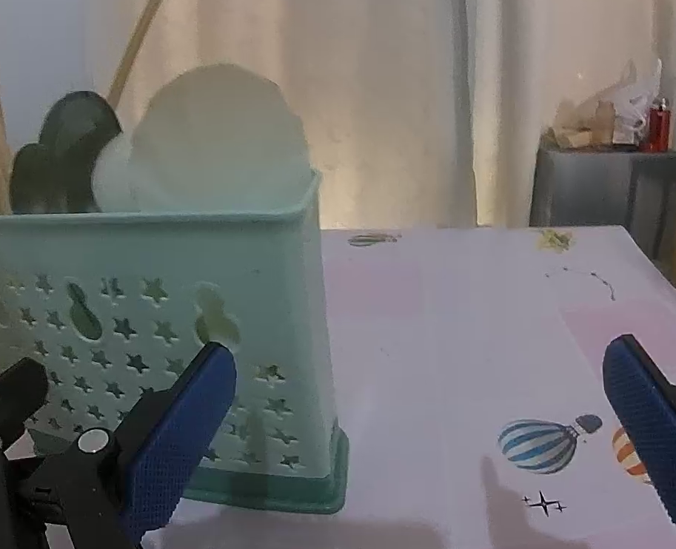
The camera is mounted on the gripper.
the point at (499,192) z distance from camera: 1382 millimetres
depth reading for the holder at pixel (148,330): 162 millimetres
greater camera distance (the point at (535,469), the small cabinet at pixel (600,182)): the small cabinet at pixel (600,182)
the point at (449,111) depth (from camera): 1293 millimetres
range the point at (499,192) to the small cabinet at pixel (600,182): 323 millimetres
camera-to-point at (505,393) distance: 270 millimetres
which farther the point at (493,218) vs the point at (666,419): the point at (493,218)
the point at (441,545) distance from lens: 182 millimetres
